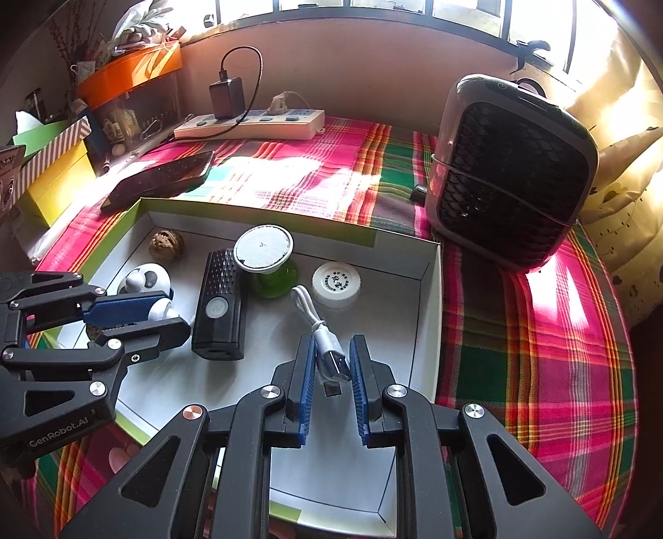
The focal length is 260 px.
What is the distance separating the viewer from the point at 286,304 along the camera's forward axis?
5.89 inches

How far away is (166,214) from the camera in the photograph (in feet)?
0.59

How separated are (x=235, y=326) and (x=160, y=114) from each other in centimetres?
57.1

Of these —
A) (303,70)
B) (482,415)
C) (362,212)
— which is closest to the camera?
(482,415)

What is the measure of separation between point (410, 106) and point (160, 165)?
0.41m

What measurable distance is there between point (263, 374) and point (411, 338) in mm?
83

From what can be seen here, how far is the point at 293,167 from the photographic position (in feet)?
0.83

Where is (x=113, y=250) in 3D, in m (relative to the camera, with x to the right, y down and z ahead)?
(-0.178, -0.023, 0.153)

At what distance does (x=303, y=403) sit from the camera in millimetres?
75

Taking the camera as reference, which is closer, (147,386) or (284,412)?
(284,412)

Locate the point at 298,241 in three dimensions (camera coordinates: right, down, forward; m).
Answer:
(-0.020, -0.024, 0.161)

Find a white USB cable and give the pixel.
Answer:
(327,348)

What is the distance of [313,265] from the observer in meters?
0.17

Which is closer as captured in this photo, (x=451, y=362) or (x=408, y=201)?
(x=451, y=362)

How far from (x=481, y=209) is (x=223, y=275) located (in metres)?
0.17

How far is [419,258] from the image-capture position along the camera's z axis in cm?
14.5

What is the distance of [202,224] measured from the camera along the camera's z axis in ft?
0.58

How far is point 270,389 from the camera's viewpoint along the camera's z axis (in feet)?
0.26
